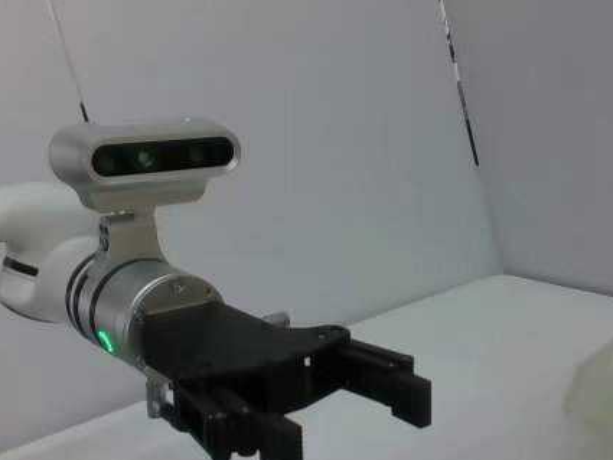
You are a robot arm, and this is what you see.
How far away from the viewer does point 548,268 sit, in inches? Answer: 37.2 inches
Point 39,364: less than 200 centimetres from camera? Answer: Yes
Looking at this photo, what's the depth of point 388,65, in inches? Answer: 38.4 inches
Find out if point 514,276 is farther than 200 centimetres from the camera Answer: No
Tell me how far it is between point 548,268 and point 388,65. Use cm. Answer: 28.5 centimetres
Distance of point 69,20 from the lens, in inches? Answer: 34.4 inches
